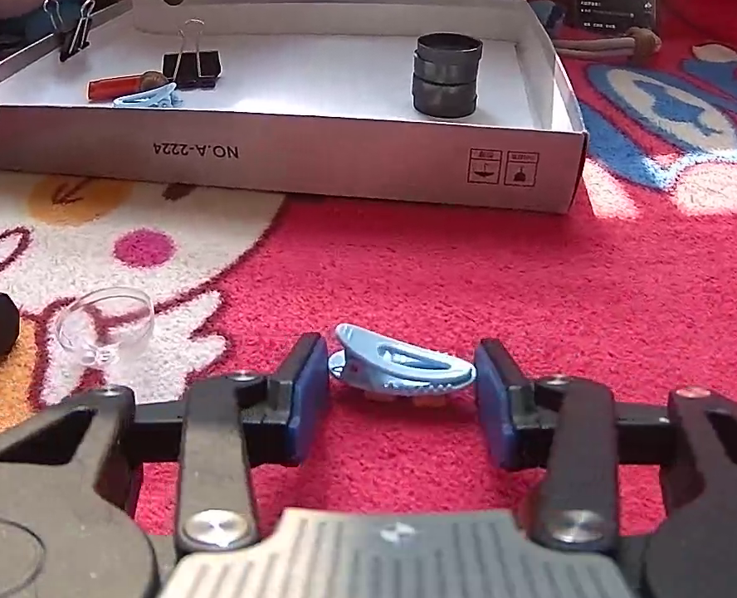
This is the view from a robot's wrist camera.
> Determine whether pixel (545, 412) is positioned farther from the camera than pixel (626, 229). Write 1 for yes and 0 for no.
0
> Please report the distance between the lens and pixel (398, 240).
220 millimetres
> Find the distance between pixel (253, 284) and the camera.
201 millimetres
> I'd like to know the distance between pixel (253, 284) and pixel (398, 240).
55 millimetres
> Which is closer to where the photo was taken from, pixel (38, 128) or pixel (715, 400)?
pixel (715, 400)
> Quick one: depth of pixel (645, 93)?
324 millimetres
> Could you tell me how far apart pixel (645, 93) and pixel (626, 229) really are?
149 millimetres
